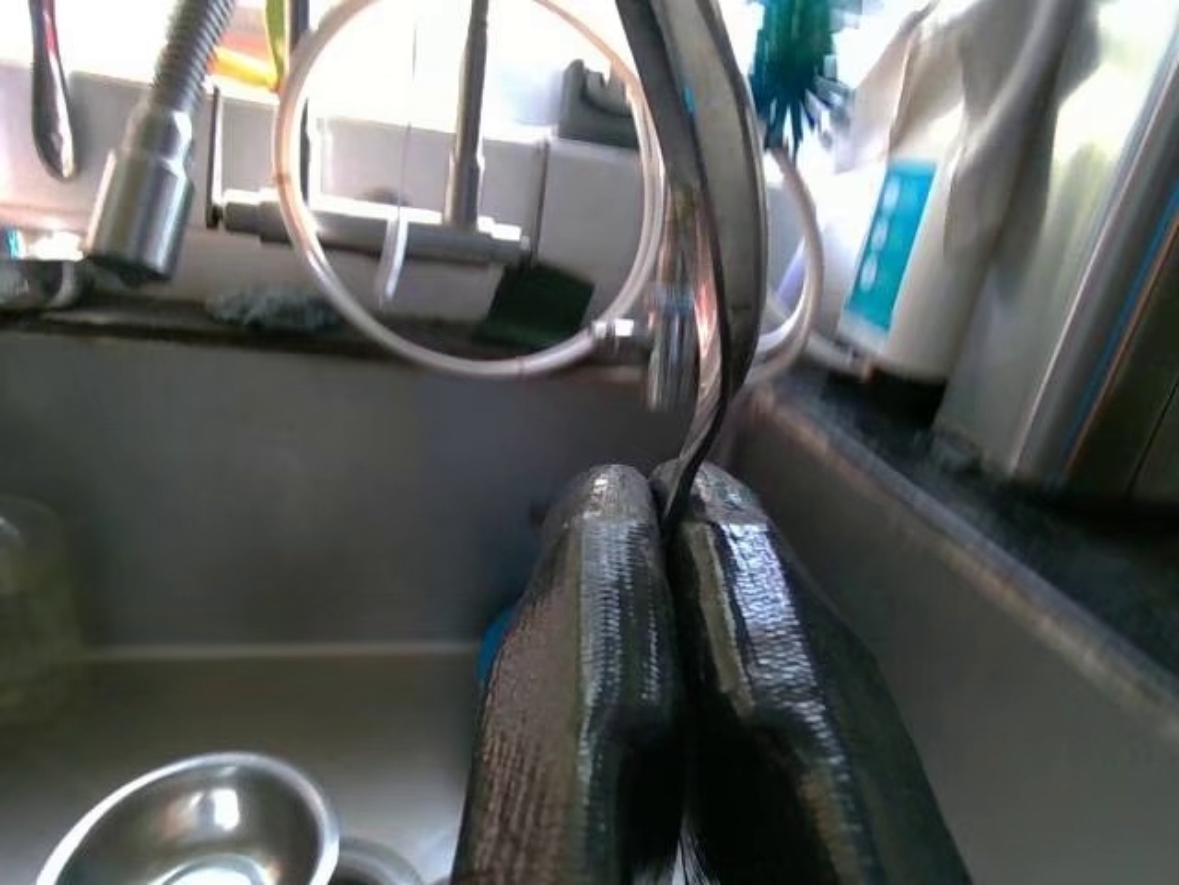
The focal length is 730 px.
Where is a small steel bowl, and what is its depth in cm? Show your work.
Pixel: (185, 830)
Edge pixels: (81, 818), (334, 818)
Size in the image = 334 − 81 = 253 px
True size ≈ 11.8 cm
Depth = focal length × true size / size in the image = 730 × 11.8 / 253 = 34.0 cm
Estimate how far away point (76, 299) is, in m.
0.426
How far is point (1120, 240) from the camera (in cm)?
32.4
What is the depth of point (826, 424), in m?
0.436
